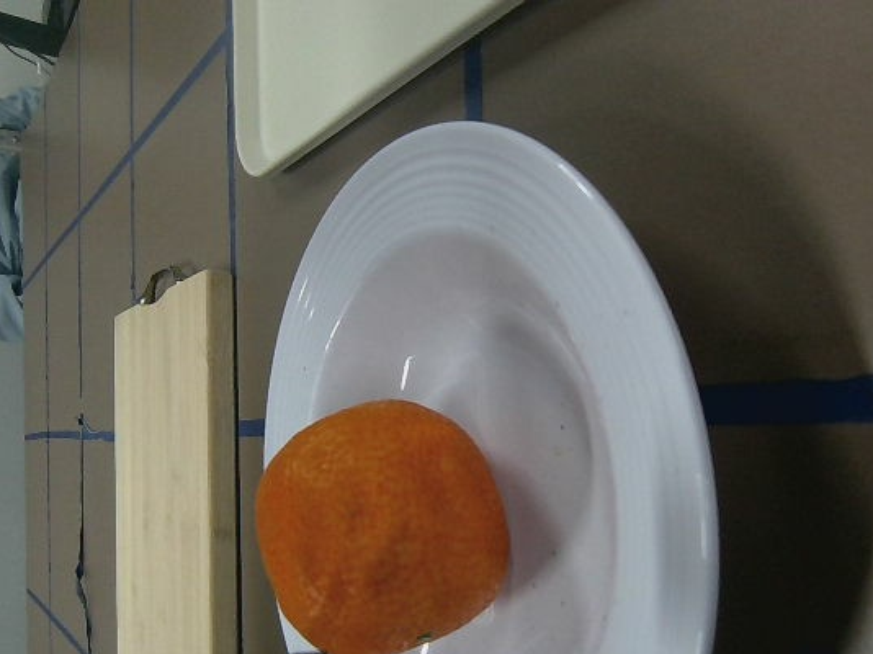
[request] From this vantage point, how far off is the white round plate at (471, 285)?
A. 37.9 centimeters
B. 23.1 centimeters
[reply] B.
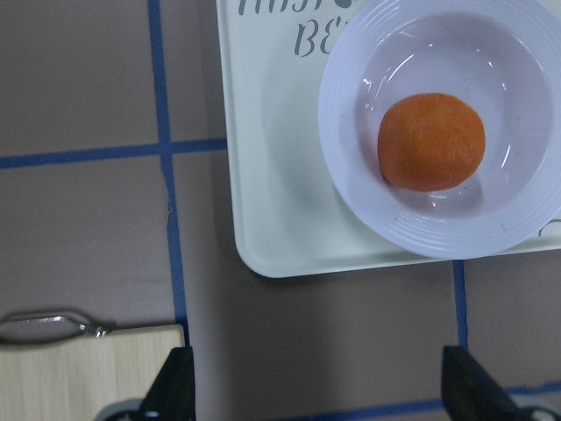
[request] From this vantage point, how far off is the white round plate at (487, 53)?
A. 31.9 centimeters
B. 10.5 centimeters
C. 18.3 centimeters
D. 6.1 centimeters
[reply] A.
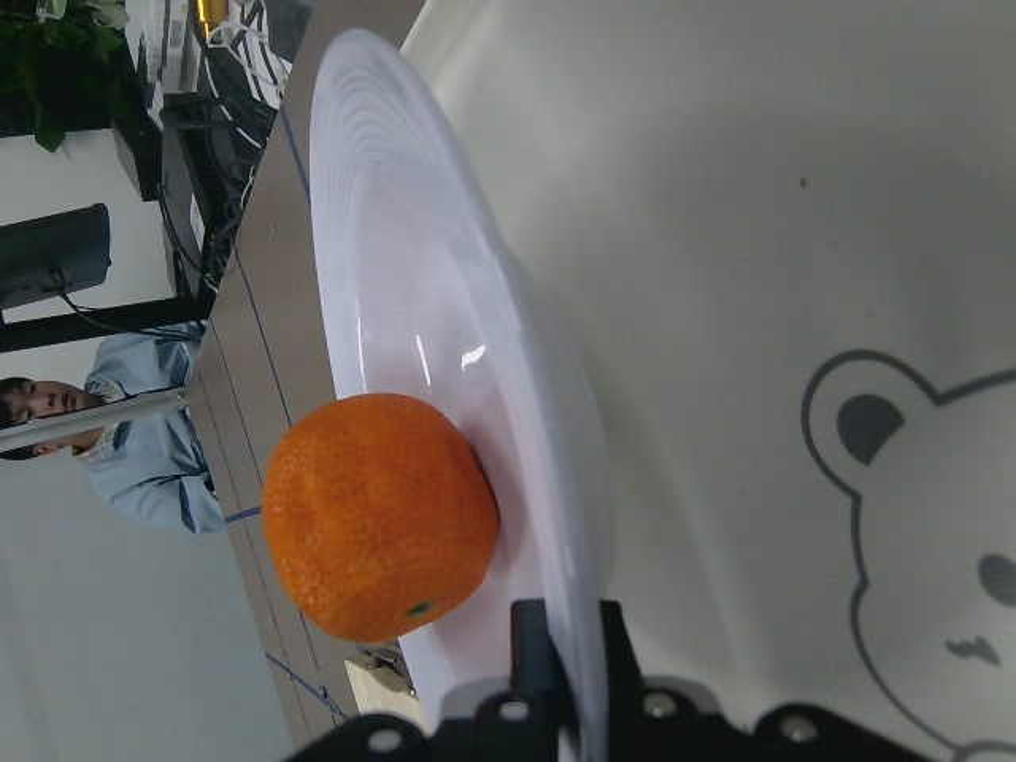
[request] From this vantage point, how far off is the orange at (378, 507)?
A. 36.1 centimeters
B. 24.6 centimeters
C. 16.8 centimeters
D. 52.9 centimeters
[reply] C.
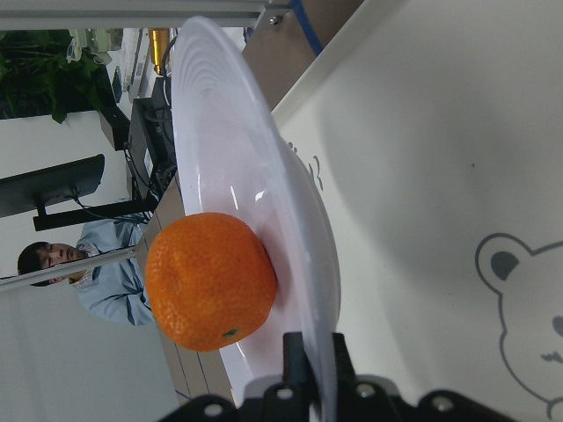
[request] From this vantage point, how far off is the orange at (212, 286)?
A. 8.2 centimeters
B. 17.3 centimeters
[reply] B.
